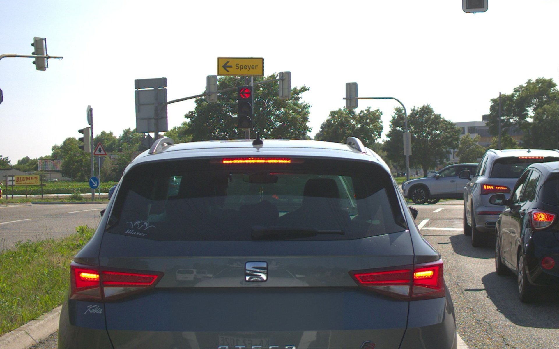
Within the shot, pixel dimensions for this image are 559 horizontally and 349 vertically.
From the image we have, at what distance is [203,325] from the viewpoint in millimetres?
4002

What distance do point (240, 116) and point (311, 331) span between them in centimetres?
6330

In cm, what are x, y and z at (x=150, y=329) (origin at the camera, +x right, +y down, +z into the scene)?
(-50, 63, 397)

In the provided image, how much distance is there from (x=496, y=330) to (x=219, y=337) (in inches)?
210

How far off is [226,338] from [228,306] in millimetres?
121

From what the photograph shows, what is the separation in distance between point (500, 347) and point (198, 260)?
4610mm

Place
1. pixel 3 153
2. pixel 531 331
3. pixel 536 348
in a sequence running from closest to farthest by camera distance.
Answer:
pixel 536 348
pixel 531 331
pixel 3 153

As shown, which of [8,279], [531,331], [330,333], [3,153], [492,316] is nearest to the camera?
[330,333]

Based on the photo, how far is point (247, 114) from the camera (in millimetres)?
66990

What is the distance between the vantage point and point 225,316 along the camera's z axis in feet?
13.2

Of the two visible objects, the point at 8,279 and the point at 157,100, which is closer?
the point at 8,279

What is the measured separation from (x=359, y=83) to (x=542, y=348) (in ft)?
144

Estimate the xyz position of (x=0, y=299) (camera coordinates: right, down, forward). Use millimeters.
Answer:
(-2569, 1186, 9253)

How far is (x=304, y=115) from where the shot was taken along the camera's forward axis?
2665 inches

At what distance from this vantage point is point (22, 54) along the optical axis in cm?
3799

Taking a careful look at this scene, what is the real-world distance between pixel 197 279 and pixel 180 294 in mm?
90

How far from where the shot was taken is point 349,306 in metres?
4.03

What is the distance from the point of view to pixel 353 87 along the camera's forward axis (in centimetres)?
5148

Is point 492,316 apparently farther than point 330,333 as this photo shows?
Yes

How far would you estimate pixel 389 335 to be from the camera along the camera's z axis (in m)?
3.99

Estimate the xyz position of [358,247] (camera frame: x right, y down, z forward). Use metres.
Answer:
(0.32, 0.30, 4.00)

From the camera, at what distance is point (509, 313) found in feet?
32.4
